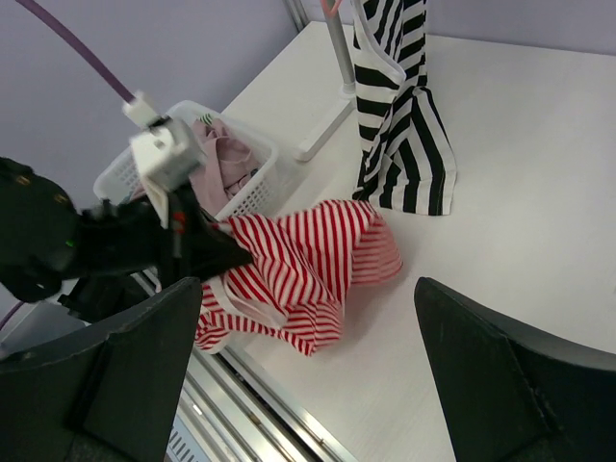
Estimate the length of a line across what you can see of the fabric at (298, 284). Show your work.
Real span: about 15.7 cm
Opposite edges: (296, 348), (301, 211)
Span in pixels = sqrt((301 - 296)^2 + (348 - 211)^2) = 137 px
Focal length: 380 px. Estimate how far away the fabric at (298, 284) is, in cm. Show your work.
Distance from the camera = focal length * real span / span in pixels = 380 * 15.7 / 137 = 43.5 cm
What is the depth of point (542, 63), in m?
0.631
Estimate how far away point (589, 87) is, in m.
0.575
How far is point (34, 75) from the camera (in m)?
0.656
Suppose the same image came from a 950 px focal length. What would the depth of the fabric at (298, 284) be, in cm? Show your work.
Distance from the camera = focal length * real span / span in pixels = 950 * 15.7 / 137 = 108.9 cm
